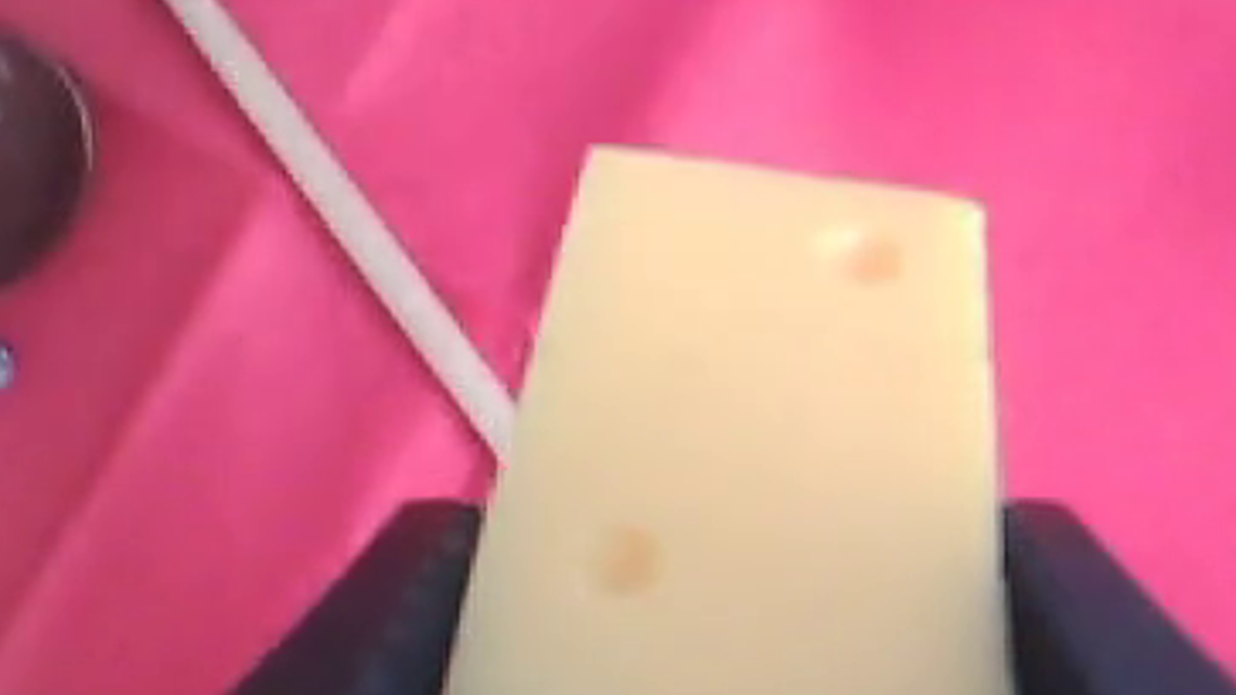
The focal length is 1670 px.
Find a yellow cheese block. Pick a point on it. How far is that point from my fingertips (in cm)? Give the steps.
Where the fingertips would meet: at (744, 629), depth ≈ 12.0 cm
Yellow cheese block: at (733, 659), depth ≈ 10.0 cm
Forward = object depth - fingertip depth = 10.0 - 12.0 = -2.0 cm
Right of the fingertips ≈ -0.1 cm
Down from the fingertips ≈ -0.4 cm
Distance = √(forward² + right² + down²) = √((-2.0)² + (-0.1)² + (-0.4)²) = 2.0 cm
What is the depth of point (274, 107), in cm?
27.0
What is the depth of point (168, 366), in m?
0.268
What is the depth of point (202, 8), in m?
0.273
